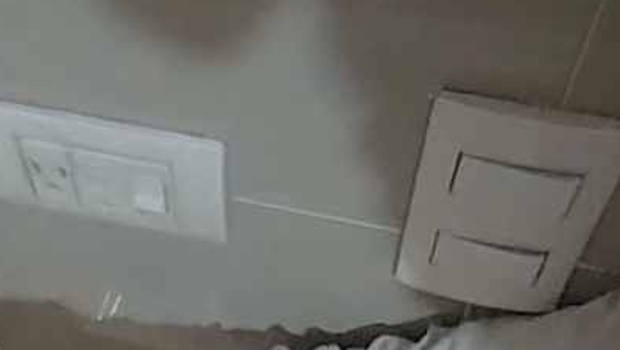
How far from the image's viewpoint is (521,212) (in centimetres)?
32.8

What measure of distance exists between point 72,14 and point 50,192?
101mm

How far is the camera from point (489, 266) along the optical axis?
1.170ft

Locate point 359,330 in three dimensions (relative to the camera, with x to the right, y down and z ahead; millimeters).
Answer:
(25, 79, 439)

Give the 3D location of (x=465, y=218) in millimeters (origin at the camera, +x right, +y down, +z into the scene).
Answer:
(59, 17, 338)

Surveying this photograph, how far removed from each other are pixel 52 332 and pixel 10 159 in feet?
0.590

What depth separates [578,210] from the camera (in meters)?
0.323

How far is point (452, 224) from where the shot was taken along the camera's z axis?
0.343m

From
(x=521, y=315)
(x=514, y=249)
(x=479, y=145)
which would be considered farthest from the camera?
(x=521, y=315)

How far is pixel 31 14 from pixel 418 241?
0.581 feet

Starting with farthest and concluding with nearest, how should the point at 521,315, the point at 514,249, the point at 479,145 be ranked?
the point at 521,315, the point at 514,249, the point at 479,145

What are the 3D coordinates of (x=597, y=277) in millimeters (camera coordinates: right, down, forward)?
(117, 42, 361)

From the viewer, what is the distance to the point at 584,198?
1.042 ft

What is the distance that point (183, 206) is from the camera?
1.250ft

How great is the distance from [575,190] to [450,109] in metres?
0.054

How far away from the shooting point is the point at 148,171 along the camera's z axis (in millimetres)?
366

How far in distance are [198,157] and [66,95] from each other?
61mm

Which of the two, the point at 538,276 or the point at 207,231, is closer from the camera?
the point at 538,276

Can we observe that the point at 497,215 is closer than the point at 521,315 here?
Yes

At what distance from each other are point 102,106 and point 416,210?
0.443 ft

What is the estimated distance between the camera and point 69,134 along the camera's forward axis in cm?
36.2

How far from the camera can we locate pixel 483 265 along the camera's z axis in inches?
14.02
